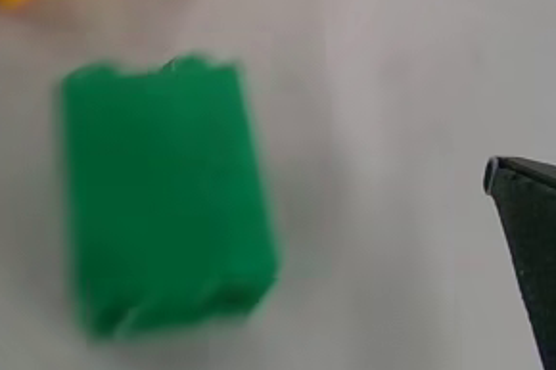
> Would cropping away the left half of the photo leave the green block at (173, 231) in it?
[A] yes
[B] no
B
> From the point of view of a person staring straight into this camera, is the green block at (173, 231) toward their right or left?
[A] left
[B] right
B
